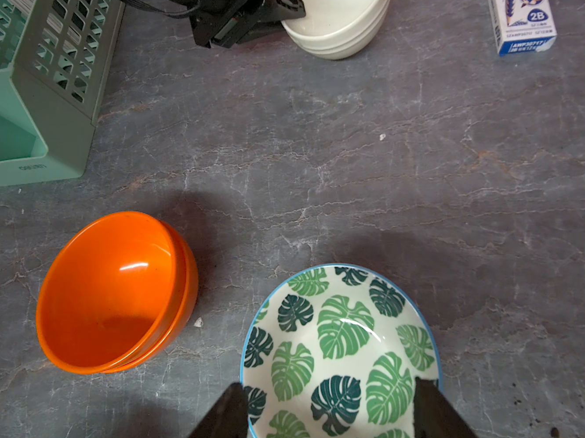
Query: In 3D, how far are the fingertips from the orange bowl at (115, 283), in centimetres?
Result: 24.5
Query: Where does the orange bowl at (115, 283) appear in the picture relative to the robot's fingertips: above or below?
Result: above
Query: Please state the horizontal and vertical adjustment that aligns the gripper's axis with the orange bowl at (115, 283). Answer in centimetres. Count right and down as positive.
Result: (-18.4, 6.5)
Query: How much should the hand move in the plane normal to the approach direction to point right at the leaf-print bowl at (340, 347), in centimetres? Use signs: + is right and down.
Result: (1.1, 8.6)
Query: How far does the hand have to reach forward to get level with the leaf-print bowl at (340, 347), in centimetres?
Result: 10.2
